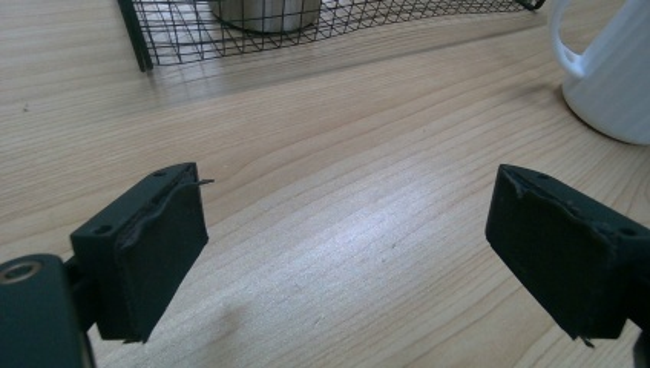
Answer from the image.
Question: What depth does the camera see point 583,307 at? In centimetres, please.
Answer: 6.8 centimetres

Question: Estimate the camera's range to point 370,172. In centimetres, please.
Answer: 18.2 centimetres

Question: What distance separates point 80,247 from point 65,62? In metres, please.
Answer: 0.196 metres

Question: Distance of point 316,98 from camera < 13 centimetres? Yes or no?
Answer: no

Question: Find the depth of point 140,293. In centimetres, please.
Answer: 6.9 centimetres

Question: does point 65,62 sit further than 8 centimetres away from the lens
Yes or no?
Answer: yes

